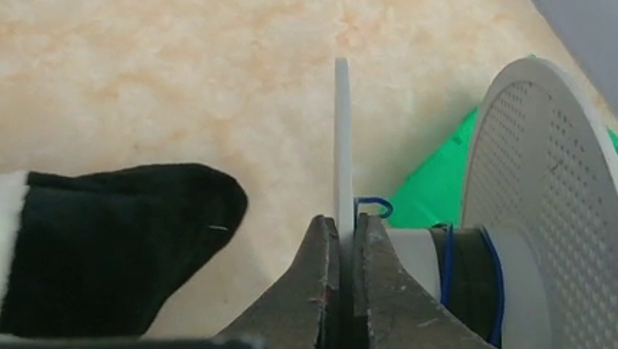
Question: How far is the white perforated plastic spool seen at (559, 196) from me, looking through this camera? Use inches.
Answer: about 6.9 in

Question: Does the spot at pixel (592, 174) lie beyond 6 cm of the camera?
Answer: yep

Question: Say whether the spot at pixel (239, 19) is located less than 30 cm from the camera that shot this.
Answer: nope

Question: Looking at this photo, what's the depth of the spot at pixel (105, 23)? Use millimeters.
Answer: about 479 mm

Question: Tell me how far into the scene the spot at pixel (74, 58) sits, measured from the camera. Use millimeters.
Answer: about 461 mm

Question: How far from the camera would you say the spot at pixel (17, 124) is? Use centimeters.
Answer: about 42.9 cm

